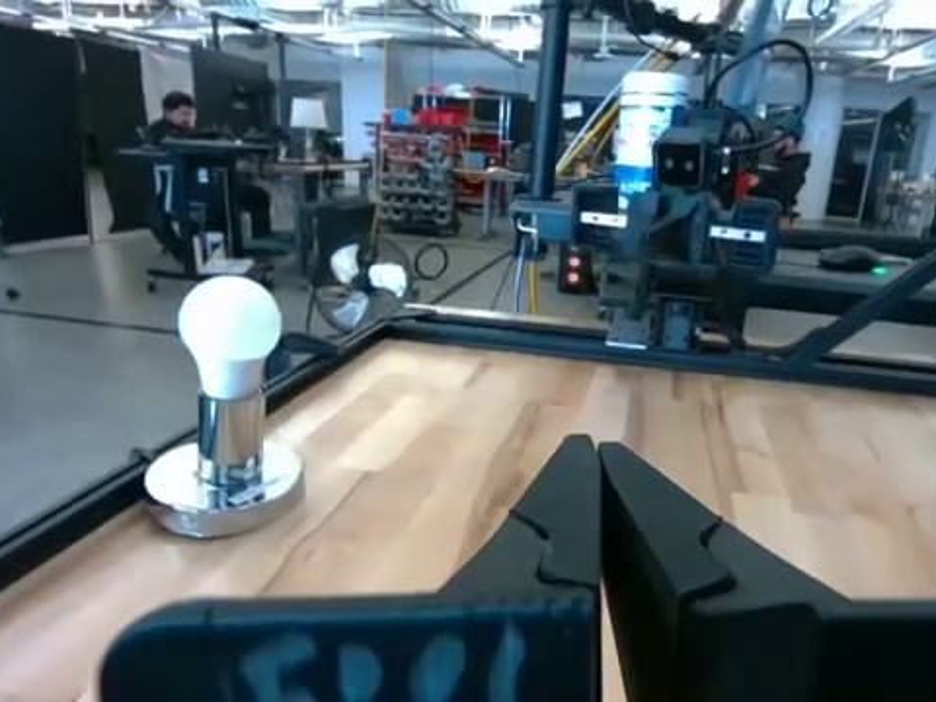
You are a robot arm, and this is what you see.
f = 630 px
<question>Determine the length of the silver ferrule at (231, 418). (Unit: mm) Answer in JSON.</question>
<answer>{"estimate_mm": 47}</answer>
